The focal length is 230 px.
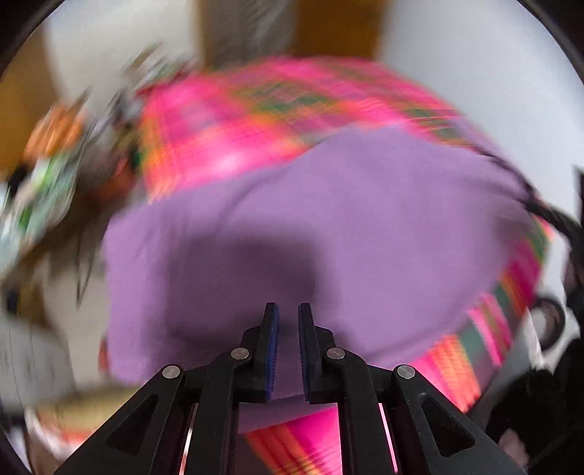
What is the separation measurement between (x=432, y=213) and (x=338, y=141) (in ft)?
0.403

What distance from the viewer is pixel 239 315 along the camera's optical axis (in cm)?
13.4

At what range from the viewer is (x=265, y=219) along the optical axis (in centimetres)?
16.5

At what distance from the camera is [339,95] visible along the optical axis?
32.9 cm

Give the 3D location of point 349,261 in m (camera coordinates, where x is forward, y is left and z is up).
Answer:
(0.160, -0.042, -0.008)

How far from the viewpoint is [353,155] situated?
8.17 inches

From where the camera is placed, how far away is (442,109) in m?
0.386

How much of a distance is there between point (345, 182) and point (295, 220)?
0.211 ft

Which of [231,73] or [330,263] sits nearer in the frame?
[330,263]

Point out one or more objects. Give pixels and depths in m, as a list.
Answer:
- pink plaid blanket (234, 121): 0.265 m

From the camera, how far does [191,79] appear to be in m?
0.379

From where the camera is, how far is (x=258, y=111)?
279 mm

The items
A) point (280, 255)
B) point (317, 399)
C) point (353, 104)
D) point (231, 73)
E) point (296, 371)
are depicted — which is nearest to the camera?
point (317, 399)

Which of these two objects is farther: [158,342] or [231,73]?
[231,73]

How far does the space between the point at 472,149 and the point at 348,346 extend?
1.464 feet

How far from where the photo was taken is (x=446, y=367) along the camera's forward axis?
0.131m

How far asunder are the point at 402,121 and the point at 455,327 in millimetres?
330

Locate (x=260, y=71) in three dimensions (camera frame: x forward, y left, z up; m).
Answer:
(0.386, 0.069, 0.405)
